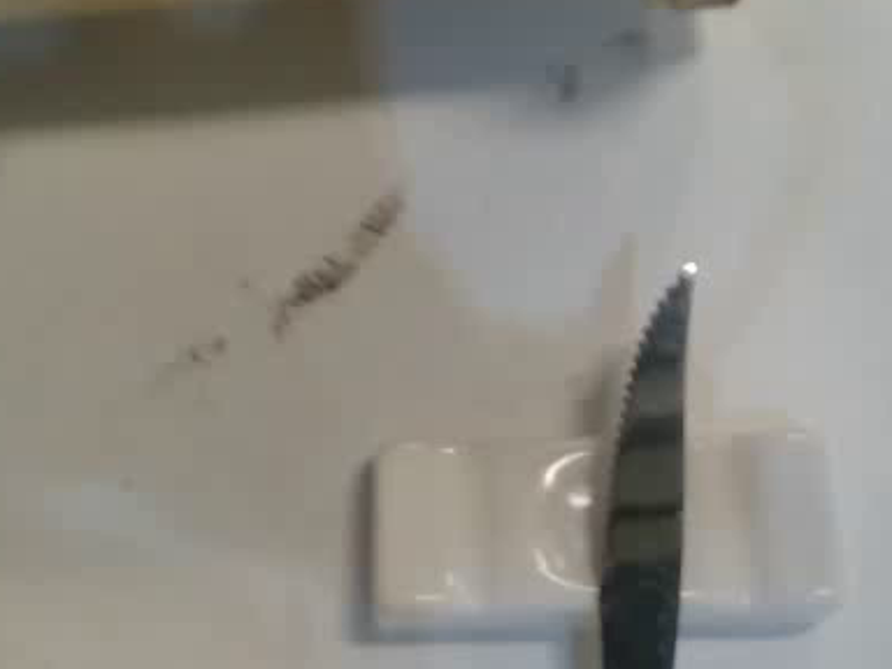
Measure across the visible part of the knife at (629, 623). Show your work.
Physical size ≈ 1.6 cm
Endpoints: (599, 622), (678, 625)
Apparent size = √((678 - 599)² + (625 - 622)²) = 79 px
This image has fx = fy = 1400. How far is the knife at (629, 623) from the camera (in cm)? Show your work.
Depth = focal length × physical size / apparent size = 1400 × 1.6 / 79 = 28.4 cm
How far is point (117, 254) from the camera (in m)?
0.320
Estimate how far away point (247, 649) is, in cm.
30.2
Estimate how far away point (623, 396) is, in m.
0.314
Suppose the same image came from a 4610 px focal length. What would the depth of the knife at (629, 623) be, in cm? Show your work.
Depth = focal length × physical size / apparent size = 4610 × 1.6 / 79 = 93.4 cm
